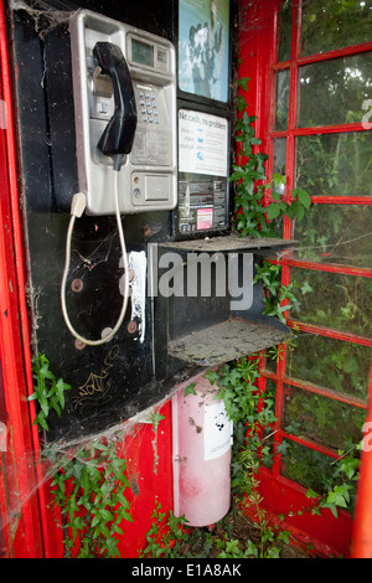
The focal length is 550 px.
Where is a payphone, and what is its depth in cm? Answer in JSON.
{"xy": [123, 114], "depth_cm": 93.9}
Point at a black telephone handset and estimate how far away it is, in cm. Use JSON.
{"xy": [122, 99], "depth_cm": 93.6}
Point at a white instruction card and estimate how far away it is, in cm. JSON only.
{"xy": [216, 431], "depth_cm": 140.7}
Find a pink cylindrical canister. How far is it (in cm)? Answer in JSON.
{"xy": [201, 454], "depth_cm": 140.3}
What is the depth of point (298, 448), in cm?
146.4
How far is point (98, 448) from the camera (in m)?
1.082
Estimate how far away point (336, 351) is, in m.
1.350
